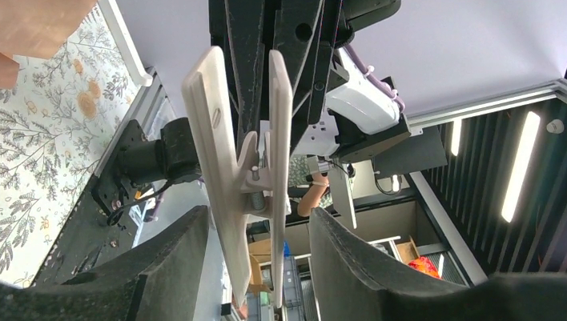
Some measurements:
Question: The surface at (442, 218) is further than the surface at (84, 6) by how much, in mm? Answer in JSON.
Answer: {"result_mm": 4166}

Question: If I'm looking through this camera, how far away is the surface at (120, 306), in mm? Answer in JSON.
Answer: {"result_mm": 54}

Question: Does the surface at (226, 318) or the surface at (410, 188) sit farther from the camera? Answer in JSON.
Answer: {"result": "surface at (410, 188)"}

Question: distance the surface at (120, 306) and the surface at (410, 188)
I need it in mm. Answer in JSON.
Answer: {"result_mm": 5188}

Question: For the surface at (115, 142) and the surface at (343, 173), which is farther from the camera? Answer in JSON.
Answer: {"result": "surface at (343, 173)"}

